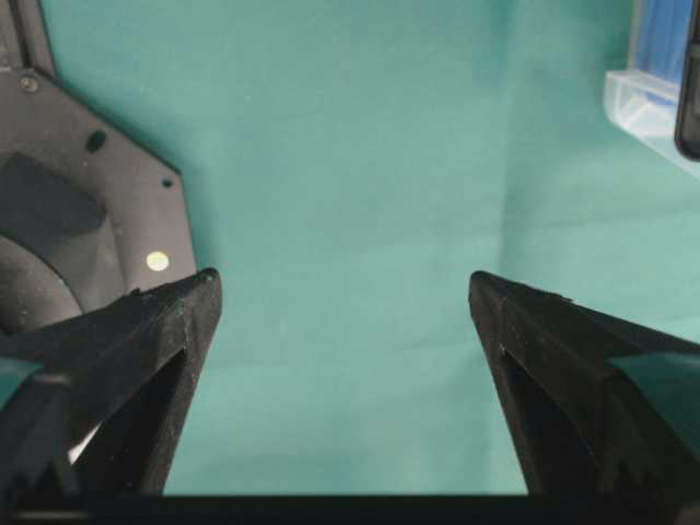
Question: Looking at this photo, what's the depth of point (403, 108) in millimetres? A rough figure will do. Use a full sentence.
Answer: From where the picture was taken, point (403, 108) is about 372 mm away.

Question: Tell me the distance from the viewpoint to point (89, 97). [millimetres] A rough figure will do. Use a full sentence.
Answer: In this image, the depth of point (89, 97) is roughly 350 mm.

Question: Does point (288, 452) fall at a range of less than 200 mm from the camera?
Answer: no

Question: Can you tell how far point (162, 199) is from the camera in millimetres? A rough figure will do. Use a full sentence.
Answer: Point (162, 199) appears at a camera distance of 363 mm.

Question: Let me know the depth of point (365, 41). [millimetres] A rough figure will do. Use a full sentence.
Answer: Point (365, 41) sits 354 mm from the camera.

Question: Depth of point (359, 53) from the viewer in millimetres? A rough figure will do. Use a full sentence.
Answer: Along the camera's viewing axis, point (359, 53) is 357 mm out.

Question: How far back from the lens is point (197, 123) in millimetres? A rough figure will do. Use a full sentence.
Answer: Point (197, 123) has a depth from the camera of 363 mm.

